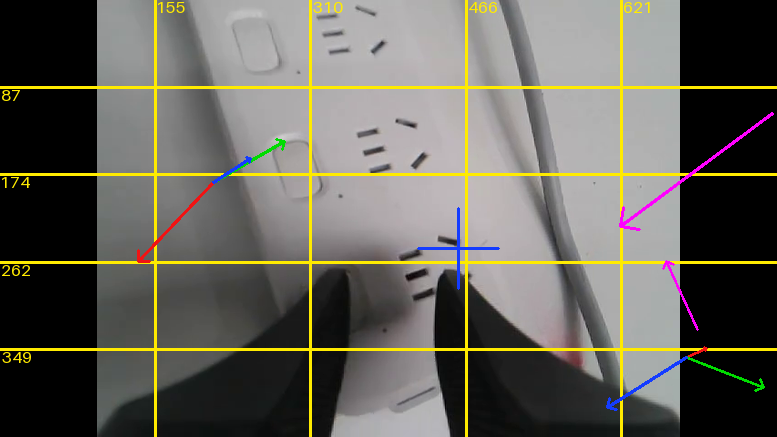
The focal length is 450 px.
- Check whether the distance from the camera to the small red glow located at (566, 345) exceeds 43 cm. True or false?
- false
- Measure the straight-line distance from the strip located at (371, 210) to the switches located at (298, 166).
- 2.6 cm
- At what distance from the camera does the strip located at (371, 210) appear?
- 14.2 cm
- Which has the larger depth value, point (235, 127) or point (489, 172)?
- point (489, 172)
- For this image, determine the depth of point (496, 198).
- 18.9 cm
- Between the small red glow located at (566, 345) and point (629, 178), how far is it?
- 8.6 cm
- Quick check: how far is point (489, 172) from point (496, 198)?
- 1.2 cm
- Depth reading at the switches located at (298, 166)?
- 13.7 cm
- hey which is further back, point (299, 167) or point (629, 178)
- point (629, 178)
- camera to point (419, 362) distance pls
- 13.6 cm
